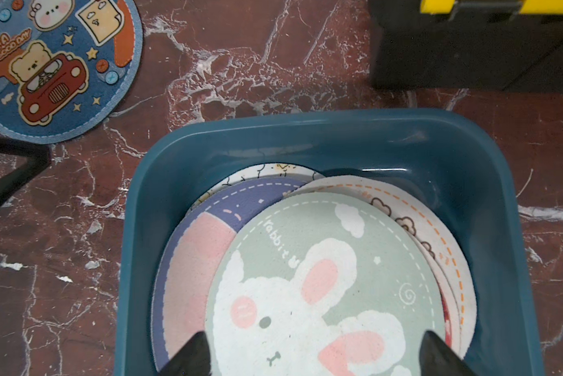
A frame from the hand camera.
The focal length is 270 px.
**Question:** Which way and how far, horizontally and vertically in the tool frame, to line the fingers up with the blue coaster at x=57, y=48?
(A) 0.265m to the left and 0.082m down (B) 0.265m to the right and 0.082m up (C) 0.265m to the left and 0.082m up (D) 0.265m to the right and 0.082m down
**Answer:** C

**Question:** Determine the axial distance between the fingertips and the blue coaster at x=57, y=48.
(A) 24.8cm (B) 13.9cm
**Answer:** A

